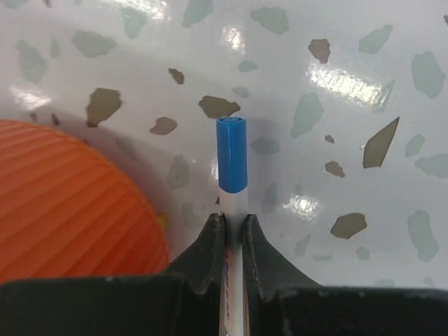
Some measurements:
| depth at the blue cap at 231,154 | 129 mm |
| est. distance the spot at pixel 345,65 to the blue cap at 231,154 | 65 mm |
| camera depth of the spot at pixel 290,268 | 83 mm |
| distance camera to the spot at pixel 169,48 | 148 mm |
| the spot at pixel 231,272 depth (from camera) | 144 mm |
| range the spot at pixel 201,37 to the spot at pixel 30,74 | 88 mm |
